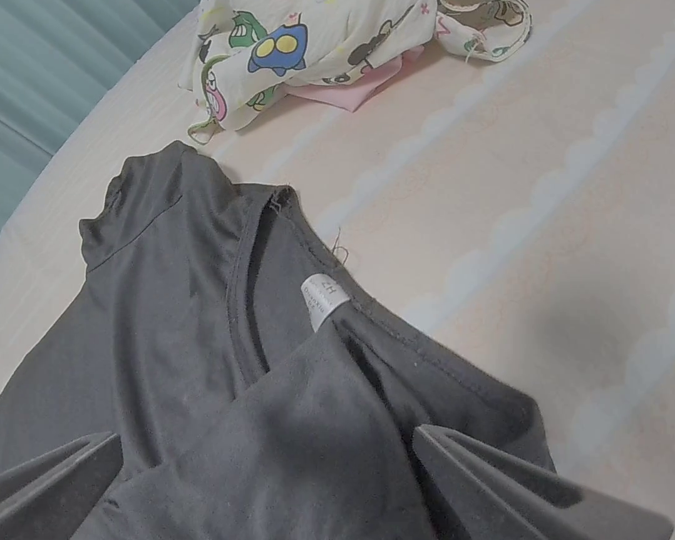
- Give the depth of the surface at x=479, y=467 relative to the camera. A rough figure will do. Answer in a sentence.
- The camera is separated from the surface at x=479, y=467 by 3 inches.
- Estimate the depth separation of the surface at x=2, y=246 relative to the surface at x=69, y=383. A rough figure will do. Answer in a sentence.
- The additional distance from the camera to the surface at x=2, y=246, beyond the surface at x=69, y=383, is 20 inches.
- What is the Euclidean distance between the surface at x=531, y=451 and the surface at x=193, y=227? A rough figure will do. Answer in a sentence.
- The direct distance between the surface at x=531, y=451 and the surface at x=193, y=227 works out to 9 inches.
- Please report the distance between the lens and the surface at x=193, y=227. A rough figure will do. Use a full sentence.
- The distance between the camera and the surface at x=193, y=227 comes out to 8 inches.
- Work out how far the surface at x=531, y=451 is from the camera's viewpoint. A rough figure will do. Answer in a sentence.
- The estimated depth of the surface at x=531, y=451 from the camera is 4 inches.
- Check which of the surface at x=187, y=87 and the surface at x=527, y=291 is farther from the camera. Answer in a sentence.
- Between the surface at x=187, y=87 and the surface at x=527, y=291, the object deeper in the scene is the surface at x=187, y=87.
